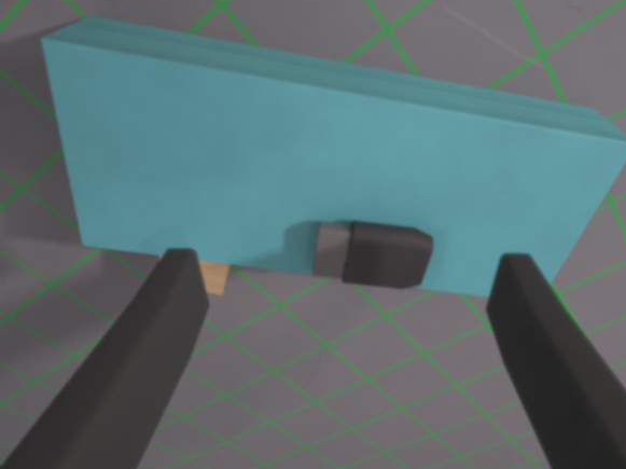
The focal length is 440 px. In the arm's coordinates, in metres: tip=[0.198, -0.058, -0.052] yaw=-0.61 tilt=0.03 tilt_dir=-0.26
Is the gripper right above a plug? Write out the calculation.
Plug: pixel (372, 253)
Going straight down, the gripper lands at: (346, 215)
Error right in the picture ≈ 0.009 m
Error up in the picture ≈ -0.009 m
Picture right, in the arm's axes = (cos(yaw), sin(yaw)) = (cos(-0.61), sin(-0.61)) = (0.820, -0.573)
Picture up, in the arm's axes = (-sin(yaw), cos(yaw)) = (0.573, 0.820)
Move = error right × picture right + error up × picture up = 0.009 × (0.820, -0.573) + (-0.009) × (0.573, 0.820) = (0.002, -0.013) m
New position = tip + move = (0.198, -0.058) + (0.002, -0.013) = (0.200, -0.071) m
Length of the move = √(0.002² + (-0.013)²) = 0.013 m
Lined up (within 0.02 m)? 0.013 < 0.02, so yes
